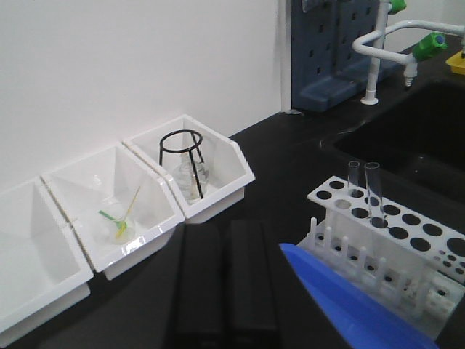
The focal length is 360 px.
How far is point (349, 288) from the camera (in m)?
0.49
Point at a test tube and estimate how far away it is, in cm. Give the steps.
Position in the image: (372, 167)
Opposite edges: (371, 162), (378, 227)
Span in pixels = √((378 − 371)² + (227 − 162)²) = 65 px
True span ≈ 9.2 cm
Depth = focal length × true span ÷ span in pixels = 360 × 9.2 ÷ 65 = 51.0 cm
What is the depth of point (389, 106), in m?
0.93
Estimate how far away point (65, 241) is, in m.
0.53
